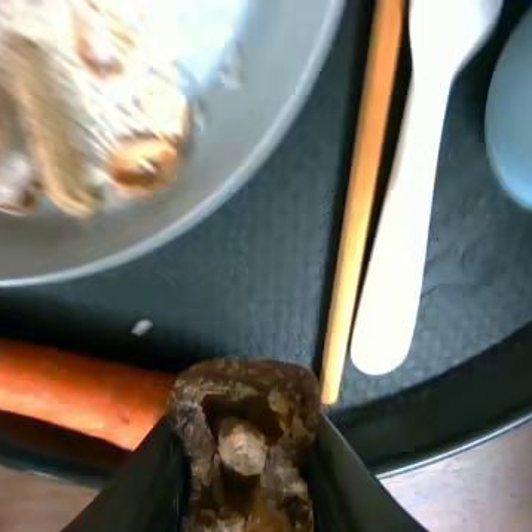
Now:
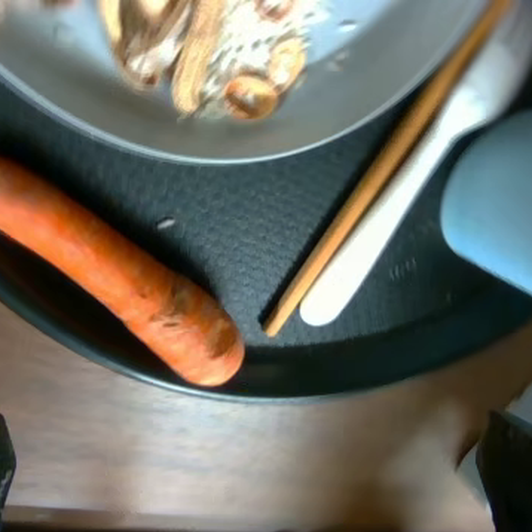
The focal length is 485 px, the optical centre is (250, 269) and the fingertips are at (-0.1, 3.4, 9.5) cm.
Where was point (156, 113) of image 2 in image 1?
[60, 229]
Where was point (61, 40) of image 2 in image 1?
out of view
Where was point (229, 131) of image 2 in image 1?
[148, 207]
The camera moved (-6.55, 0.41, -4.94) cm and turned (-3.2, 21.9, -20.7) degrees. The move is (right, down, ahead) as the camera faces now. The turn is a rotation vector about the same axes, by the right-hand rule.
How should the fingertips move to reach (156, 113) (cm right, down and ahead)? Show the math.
Same point in image 1: (60, 229)
Lens distortion: small
Without the rotation = (60, 229) rotated by (3.2, -21.9, 20.7) degrees = (-162, 65)
Disparity in x = -162 - 156 = -318 px
Pixels from centre = -162 - 250 = -412 px
Depth = (focal length * move right - pixels from centre * move ahead) / disparity = (485 * (-6.55) - (-412) * (-4.94)) / (-318) = (-3176.75 - 2035.28) / (-318) = -5212.03 / (-318) = 16.4 cm
Right of the camera = (x - centre x) * depth / focal length = (156 - 250) * 16.4 / 485 = -3.2 cm
Down from the camera = (y - centre y) * depth / focal length = (113 - 269) * 16.4 / 485 = -5.3 cm
From the fingertips = (right, down, depth) - fingertips = (-3.2, -5.3, 16.4) - (-0.1, 3.4, 9.5) = (-3.1, -8.7, 6.9) cm
Between the fingers? no
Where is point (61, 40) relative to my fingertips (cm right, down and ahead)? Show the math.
Same point in image 1: out of view, so can't triangulate
Depth by eye: about 14.1 cm
Right of the camera = (x - centre x) * depth / focal length = (61 - 250) * 14.1 / 485 = -5.5 cm
Down from the camera = (y - centre y) * depth / focal length = (40 - 269) * 14.1 / 485 = -6.7 cm
From the fingertips = (right, down, depth) - fingertips = (-5.5, -6.7, 14.1) - (-0.1, 3.4, 9.5) = (-5.4, -10.1, 4.6) cm
Between the fingers? no
